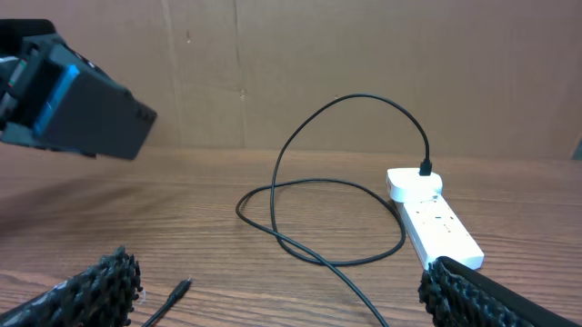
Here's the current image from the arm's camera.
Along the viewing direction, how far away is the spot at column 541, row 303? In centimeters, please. 28.6 cm.
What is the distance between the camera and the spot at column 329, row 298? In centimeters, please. 29.7 cm.
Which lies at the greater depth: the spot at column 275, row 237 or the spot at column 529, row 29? The spot at column 529, row 29.
